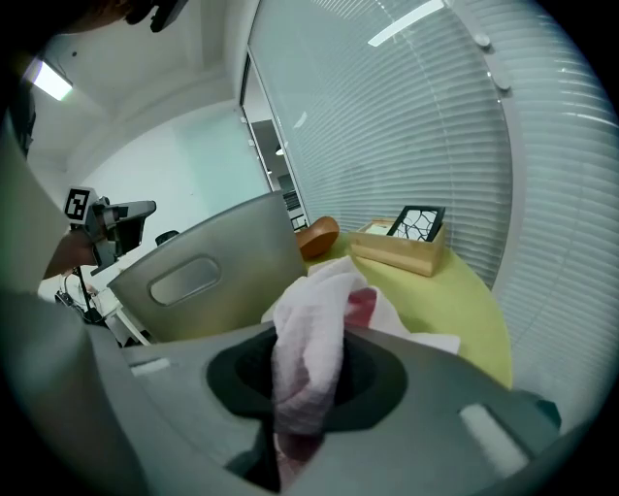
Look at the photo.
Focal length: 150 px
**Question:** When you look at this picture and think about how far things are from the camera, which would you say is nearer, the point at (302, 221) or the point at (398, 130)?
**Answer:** the point at (398, 130)

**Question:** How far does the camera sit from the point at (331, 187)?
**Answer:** 76.4 cm

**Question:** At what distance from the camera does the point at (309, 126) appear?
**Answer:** 65.3 cm

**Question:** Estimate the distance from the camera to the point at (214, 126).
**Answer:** 136.3 cm

